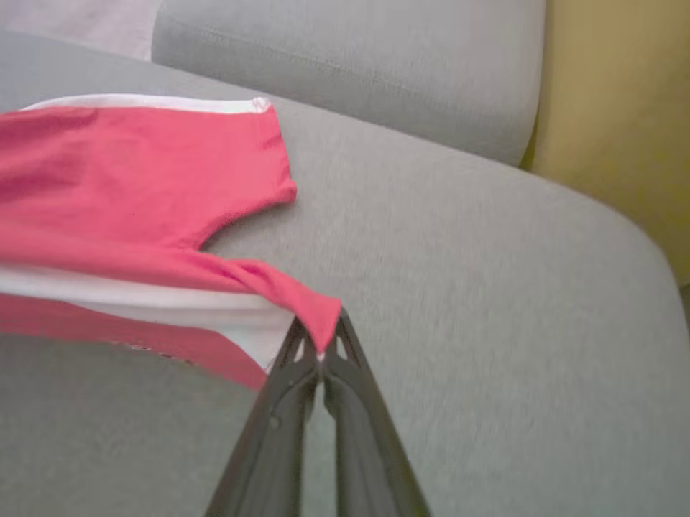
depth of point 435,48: 533 millimeters
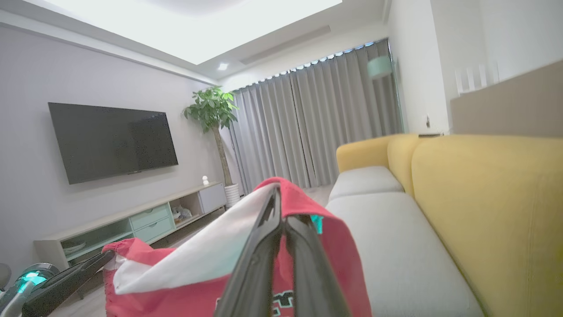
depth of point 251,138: 4042 millimeters
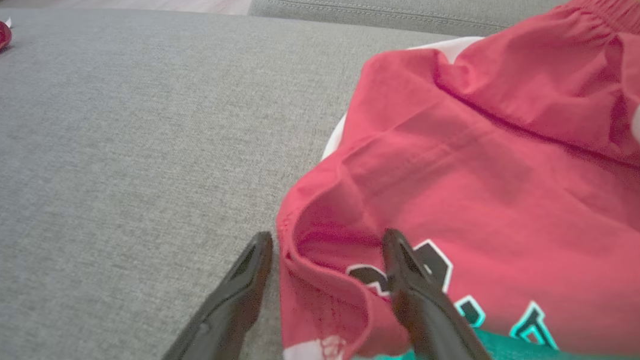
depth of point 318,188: 100 millimeters
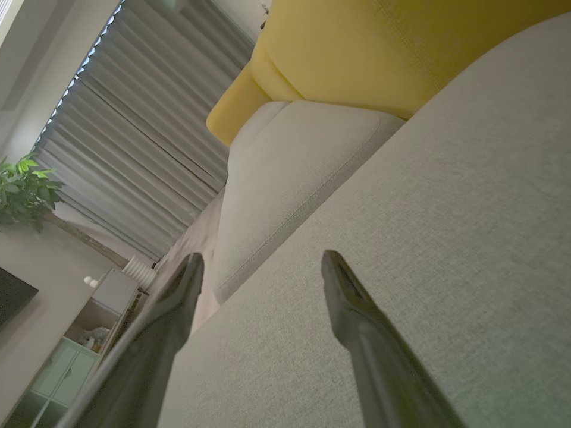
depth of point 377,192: 338 millimeters
